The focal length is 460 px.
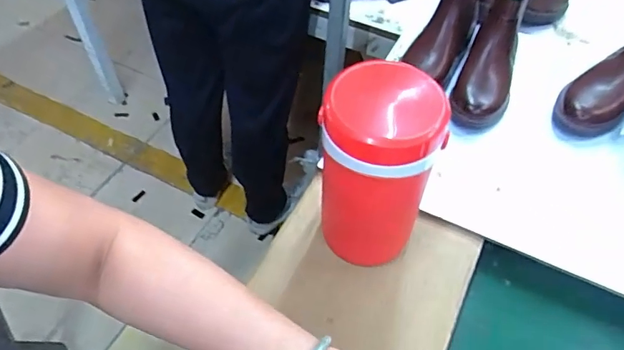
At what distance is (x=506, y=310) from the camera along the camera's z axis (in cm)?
58.8

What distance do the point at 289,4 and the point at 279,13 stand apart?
0.080 feet

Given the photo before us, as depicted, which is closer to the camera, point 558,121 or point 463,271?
point 463,271

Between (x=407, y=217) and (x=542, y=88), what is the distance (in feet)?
1.569

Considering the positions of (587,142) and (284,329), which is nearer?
(284,329)

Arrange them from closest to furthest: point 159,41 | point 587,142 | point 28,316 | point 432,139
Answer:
point 432,139, point 587,142, point 159,41, point 28,316

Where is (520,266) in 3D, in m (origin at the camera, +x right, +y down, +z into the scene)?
(0.282, 0.125, 0.616)

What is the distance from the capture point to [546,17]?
0.963 meters

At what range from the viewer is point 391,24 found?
986 millimetres

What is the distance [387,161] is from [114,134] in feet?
4.981

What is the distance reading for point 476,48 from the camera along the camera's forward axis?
0.756m

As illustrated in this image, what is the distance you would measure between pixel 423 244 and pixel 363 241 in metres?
0.106

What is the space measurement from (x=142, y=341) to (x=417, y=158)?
1104mm

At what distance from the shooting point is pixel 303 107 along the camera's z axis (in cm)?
165.6

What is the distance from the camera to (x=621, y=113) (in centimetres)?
69.1

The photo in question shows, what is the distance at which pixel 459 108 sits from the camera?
0.701m

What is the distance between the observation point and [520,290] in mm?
616

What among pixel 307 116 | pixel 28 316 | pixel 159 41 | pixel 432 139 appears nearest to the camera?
pixel 432 139

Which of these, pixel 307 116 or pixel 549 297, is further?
pixel 307 116

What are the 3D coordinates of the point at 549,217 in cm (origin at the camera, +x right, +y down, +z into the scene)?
(37.8, 6.8, 72.6)

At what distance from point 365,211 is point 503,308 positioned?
0.240 m

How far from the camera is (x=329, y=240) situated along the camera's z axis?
1.894 feet

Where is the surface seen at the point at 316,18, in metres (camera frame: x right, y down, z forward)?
(0.011, -0.355, 1.032)
